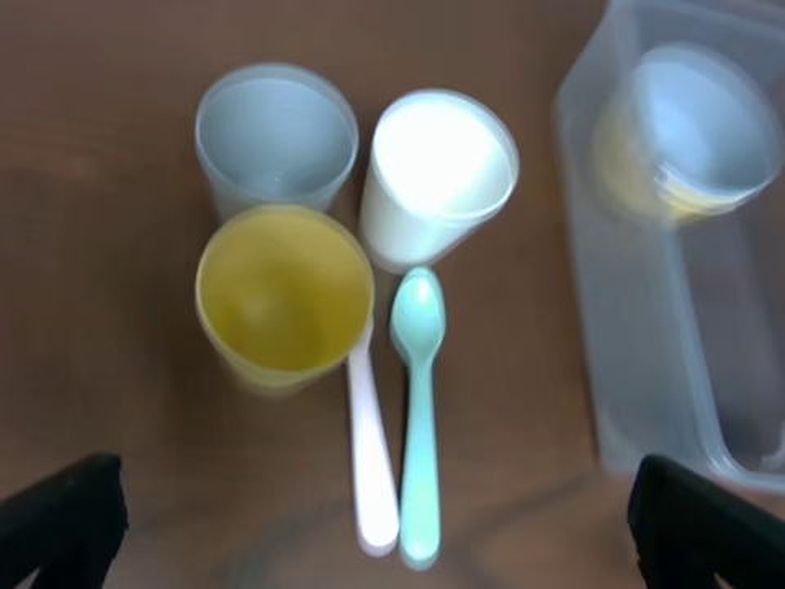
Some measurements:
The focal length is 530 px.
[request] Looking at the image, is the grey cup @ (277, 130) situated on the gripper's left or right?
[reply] Left.
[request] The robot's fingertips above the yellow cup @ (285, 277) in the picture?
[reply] No.
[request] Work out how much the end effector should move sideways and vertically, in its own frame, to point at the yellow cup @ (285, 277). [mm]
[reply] Left 45 millimetres and down 45 millimetres.
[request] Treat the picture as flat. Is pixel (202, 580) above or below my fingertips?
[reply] Below.
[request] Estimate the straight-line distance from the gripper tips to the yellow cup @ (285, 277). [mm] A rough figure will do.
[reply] 200 millimetres.
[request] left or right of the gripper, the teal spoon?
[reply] Right.
